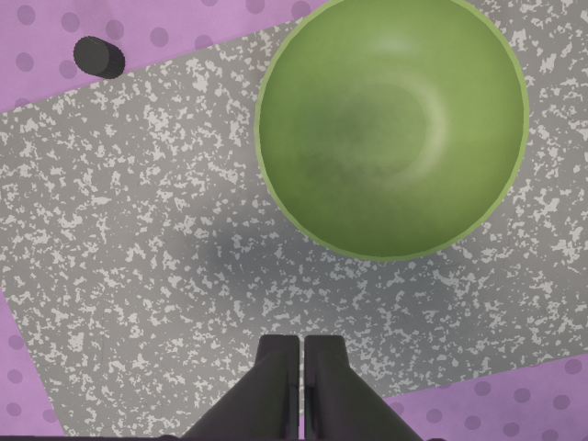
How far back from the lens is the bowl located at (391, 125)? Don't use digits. Twenty-seven centimetres.
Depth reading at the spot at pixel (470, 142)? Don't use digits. Twenty-six centimetres.
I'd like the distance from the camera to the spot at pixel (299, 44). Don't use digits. Twenty-four centimetres.
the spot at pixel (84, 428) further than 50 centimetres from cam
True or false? False.
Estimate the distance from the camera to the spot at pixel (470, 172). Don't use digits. Twenty-six centimetres.
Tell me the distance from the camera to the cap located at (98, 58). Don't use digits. Twenty-six centimetres.
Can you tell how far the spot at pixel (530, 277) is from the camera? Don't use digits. Twenty-nine centimetres.
